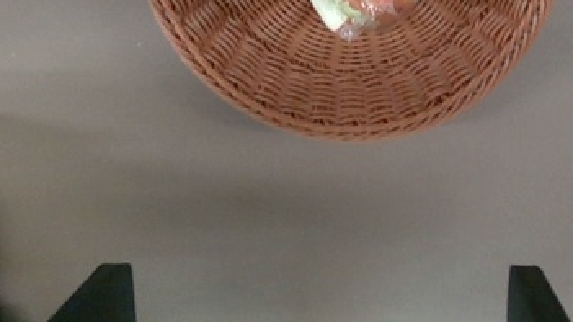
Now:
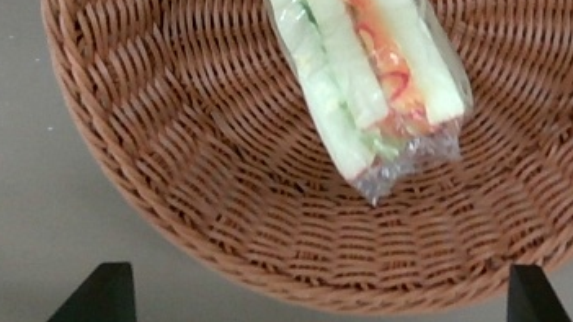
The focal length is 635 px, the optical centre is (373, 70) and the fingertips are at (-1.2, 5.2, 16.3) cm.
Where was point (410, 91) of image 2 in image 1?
out of view
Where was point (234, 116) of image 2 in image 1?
[262, 22]
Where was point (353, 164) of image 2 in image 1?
[335, 22]
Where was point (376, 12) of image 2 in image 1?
out of view
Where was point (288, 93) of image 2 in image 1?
[296, 2]
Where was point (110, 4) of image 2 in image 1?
out of view
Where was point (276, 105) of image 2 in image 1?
[290, 11]
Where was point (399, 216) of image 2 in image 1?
[379, 79]
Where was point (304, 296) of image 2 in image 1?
[320, 132]
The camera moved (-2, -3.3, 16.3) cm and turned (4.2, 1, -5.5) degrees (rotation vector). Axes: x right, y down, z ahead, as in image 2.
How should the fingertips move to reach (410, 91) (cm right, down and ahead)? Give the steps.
Same point in image 1: out of view, so can't triangulate
Depth ≈ 20.7 cm
Right of the camera = (x - centre x) × depth / focal length = (410 - 373) × 20.7 / 635 = 1.2 cm
Down from the camera = (y - centre y) × depth / focal length = (91 - 70) × 20.7 / 635 = 0.7 cm
From the fingertips = (right, down, depth) - fingertips = (1.2, 0.7, 20.7) - (-1.2, 5.2, 16.3) = (2.4, -4.5, 4.4) cm
If I closed now, would that point be between the fingertips? no
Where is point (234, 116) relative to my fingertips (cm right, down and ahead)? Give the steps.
Same point in image 1: (262, 22)
Lens distortion: small
Without the rotation = (262, 22) rotated by (-4.2, -1, 5.5) degrees = (254, 58)
Disparity in y = 58 - 116 = -58 px
Pixels from centre = 58 - 70 = -12 px
Depth = (focal length × move down - pixels from centre × move ahead) / disparity = (635 × (-3.3) - (-12) × 16.3) / (-58) = (-2095.5 - (-195.6)) / (-58) = -1899.9 / (-58) = 32.8 cm
Right of the camera = (x - centre x) × depth / focal length = (234 - 373) × 32.8 / 635 = -7.2 cm
Down from the camera = (y - centre y) × depth / focal length = (116 - 70) × 32.8 / 635 = 2.4 cm
From the fingertips = (right, down, depth) - fingertips = (-7.2, 2.4, 32.8) - (-1.2, 5.2, 16.3) = (-6.0, -2.8, 16.5) cm
If I closed now, would that point be between the fingertips? no
